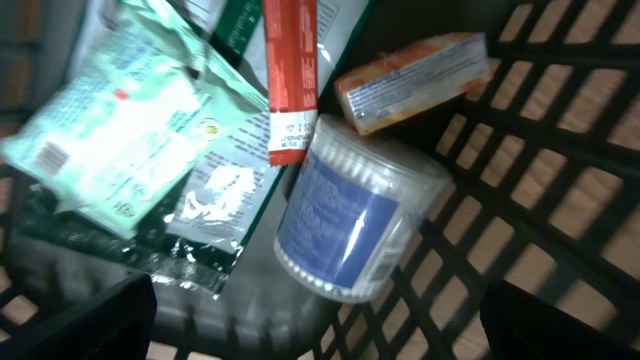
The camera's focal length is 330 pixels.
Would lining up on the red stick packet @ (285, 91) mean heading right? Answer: No
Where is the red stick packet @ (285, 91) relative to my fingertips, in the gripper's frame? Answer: 0.021 m left; 0.036 m up; 0.118 m forward
